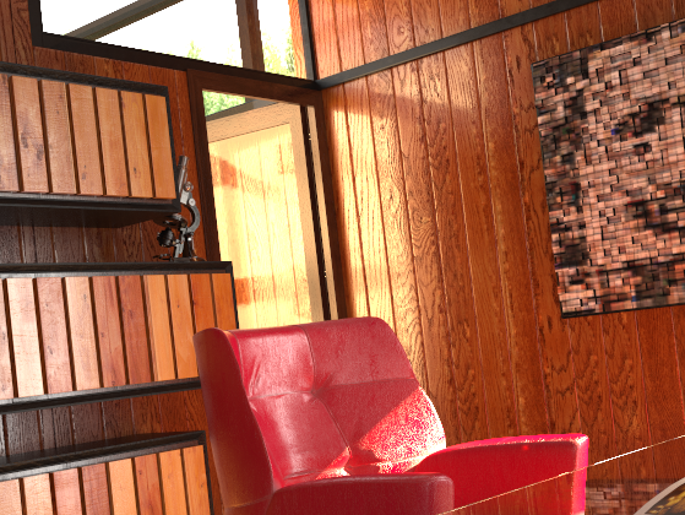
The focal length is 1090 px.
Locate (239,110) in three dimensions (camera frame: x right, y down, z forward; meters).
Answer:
(-0.44, -0.62, 4.67)

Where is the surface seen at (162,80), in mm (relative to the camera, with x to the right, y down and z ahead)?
(-619, -607, 3735)

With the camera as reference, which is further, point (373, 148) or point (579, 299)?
point (373, 148)

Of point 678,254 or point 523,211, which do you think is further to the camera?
point 523,211

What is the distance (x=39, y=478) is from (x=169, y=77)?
1589 millimetres

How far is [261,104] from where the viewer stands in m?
4.59

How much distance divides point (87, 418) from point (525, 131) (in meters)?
1.79

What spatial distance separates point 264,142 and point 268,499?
2.66m

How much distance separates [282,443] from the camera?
236 cm

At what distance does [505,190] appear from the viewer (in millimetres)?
3907

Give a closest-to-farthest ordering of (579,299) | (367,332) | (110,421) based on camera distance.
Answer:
(367,332), (110,421), (579,299)

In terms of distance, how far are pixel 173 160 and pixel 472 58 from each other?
1.26 metres

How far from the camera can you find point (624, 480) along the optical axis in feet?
5.54

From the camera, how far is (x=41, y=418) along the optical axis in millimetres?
3135

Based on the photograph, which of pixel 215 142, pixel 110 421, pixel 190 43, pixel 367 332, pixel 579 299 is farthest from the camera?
pixel 215 142

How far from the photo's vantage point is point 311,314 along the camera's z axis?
14.3 ft

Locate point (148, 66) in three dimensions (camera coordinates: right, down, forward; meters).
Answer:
(-0.66, -0.65, 3.70)

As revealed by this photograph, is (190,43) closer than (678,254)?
No

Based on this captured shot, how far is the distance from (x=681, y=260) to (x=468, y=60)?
108 cm

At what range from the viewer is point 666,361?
3550mm

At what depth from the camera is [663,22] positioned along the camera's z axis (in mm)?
3566

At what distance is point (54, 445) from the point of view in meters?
3.16

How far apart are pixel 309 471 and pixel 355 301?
1962mm
